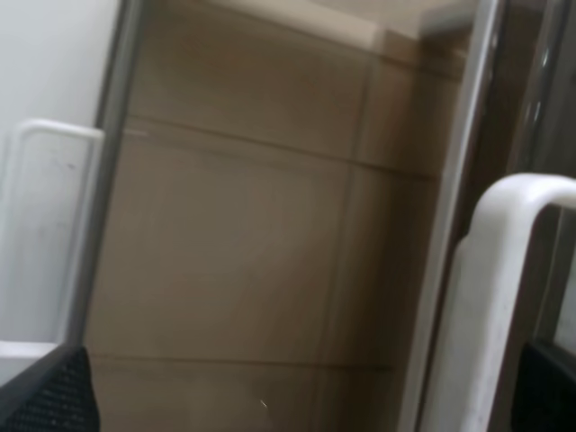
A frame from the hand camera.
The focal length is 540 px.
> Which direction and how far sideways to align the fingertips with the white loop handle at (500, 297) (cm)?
Just about 7.2 cm to the right.
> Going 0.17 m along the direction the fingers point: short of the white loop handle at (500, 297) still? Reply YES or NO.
NO.
